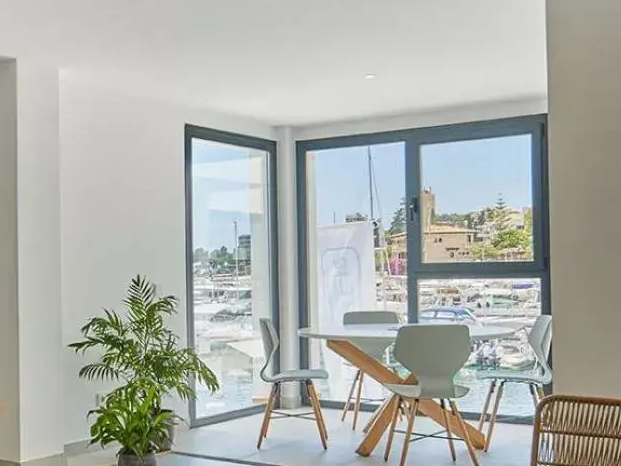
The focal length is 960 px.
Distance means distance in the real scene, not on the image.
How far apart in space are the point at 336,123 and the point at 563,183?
449cm

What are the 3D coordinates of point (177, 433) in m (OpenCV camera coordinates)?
(-0.93, 1.41, 6.62)

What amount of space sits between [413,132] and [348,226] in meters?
0.92

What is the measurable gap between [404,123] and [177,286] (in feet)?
7.65

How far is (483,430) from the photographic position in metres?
6.80

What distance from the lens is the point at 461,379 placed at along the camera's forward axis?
7.75 meters

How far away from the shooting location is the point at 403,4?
184 inches

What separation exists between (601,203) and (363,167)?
4.53m

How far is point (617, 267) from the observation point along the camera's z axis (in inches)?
142

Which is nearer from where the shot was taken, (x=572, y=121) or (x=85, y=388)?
(x=572, y=121)

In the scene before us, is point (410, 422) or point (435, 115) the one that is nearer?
point (410, 422)

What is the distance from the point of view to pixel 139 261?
648 cm

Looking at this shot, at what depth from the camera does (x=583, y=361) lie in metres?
3.64

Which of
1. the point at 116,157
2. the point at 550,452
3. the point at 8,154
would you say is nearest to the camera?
the point at 550,452

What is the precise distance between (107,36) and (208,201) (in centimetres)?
262

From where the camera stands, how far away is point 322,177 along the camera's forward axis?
27.1ft

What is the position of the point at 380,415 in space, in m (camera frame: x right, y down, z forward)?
(0.42, 1.15, 6.16)

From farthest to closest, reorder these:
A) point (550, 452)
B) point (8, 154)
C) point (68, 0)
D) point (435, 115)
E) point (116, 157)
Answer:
point (435, 115), point (116, 157), point (8, 154), point (68, 0), point (550, 452)

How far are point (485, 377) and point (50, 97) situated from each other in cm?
332

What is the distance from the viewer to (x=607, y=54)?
12.0 feet

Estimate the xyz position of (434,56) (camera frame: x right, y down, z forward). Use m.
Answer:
(0.69, -1.02, 5.86)

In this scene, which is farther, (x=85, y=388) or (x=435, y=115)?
(x=435, y=115)

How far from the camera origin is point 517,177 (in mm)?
7555
